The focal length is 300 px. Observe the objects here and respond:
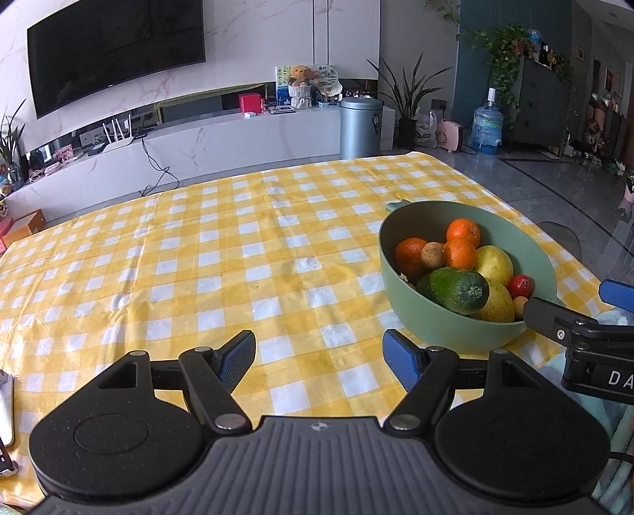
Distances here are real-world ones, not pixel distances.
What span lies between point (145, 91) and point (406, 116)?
5.870ft

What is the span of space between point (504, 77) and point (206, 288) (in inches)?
112.84

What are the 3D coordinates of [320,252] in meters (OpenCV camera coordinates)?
(0.005, -0.006, 0.389)

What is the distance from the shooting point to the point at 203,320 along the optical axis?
299mm

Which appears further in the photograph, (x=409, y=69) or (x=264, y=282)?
(x=409, y=69)

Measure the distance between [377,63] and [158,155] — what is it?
1603 millimetres

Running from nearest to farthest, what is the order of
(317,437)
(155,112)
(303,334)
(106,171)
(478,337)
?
(317,437)
(478,337)
(303,334)
(106,171)
(155,112)

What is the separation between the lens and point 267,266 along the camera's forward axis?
368mm

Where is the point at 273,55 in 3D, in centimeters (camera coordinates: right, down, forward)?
(-27.7, -128.7, 156.4)

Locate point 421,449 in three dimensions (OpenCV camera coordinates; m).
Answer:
(0.021, 0.039, 0.049)

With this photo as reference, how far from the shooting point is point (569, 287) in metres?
0.32

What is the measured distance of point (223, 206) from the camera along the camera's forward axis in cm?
49.7

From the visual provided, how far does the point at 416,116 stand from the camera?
1.93 metres

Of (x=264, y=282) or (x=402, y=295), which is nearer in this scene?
(x=402, y=295)

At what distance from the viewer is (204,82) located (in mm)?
1531

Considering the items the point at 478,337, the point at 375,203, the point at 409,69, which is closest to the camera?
the point at 478,337

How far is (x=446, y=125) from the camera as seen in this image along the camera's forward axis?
6.400 ft

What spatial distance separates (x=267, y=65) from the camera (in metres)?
1.59

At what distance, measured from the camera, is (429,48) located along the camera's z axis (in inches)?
70.02

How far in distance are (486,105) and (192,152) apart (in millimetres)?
2277

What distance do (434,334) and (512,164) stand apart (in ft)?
7.97

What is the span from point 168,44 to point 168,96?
35.8cm
